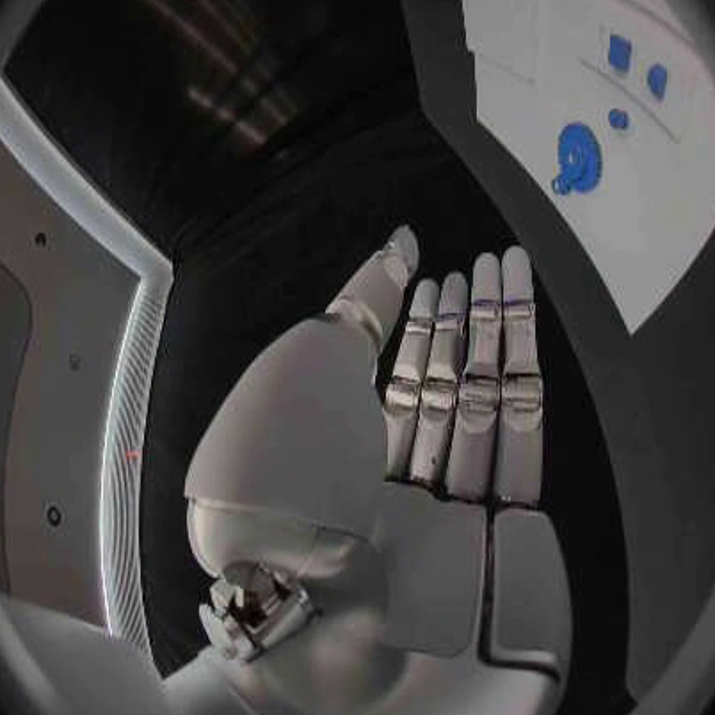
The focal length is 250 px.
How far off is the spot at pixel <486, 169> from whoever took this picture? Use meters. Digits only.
0.417
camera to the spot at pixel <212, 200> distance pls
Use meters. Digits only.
1.122
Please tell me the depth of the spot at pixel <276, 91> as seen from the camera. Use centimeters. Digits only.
78.5
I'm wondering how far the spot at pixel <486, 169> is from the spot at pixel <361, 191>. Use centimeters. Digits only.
59.6
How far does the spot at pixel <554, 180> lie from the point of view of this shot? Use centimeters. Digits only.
22.0
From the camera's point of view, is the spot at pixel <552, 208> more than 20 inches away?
no
